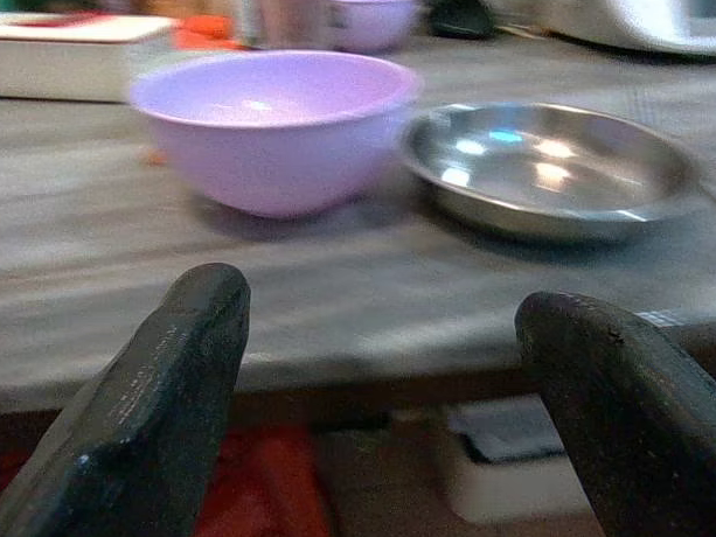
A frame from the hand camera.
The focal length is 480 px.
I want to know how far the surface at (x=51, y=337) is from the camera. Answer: 18.0 centimeters
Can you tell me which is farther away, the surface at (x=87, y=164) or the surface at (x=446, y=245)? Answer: the surface at (x=87, y=164)
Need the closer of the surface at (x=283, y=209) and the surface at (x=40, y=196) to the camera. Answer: the surface at (x=283, y=209)
